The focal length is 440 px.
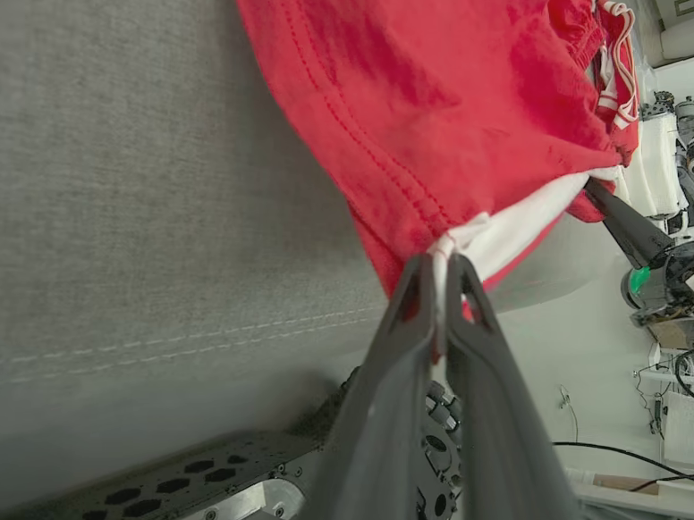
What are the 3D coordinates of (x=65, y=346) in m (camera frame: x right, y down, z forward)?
(-0.073, 0.022, 0.127)

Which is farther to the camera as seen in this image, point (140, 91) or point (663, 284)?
point (663, 284)

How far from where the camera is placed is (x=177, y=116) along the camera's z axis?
0.140 metres

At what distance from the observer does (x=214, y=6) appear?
14.4 centimetres

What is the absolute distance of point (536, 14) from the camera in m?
0.213

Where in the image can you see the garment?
(426, 81)

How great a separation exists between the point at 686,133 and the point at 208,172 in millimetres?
3446

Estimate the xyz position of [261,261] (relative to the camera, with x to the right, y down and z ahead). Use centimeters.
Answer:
(-3.0, 0.0, 16.5)

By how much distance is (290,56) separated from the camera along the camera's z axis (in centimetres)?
13.4

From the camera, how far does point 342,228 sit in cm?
19.0

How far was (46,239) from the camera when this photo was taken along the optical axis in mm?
121

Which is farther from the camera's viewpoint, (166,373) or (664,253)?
(664,253)

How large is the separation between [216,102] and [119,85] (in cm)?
2.8

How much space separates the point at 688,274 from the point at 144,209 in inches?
12.33

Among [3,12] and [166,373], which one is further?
[166,373]

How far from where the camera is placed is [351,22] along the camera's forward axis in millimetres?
141

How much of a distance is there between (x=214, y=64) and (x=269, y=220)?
0.054 meters

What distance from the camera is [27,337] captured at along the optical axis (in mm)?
120
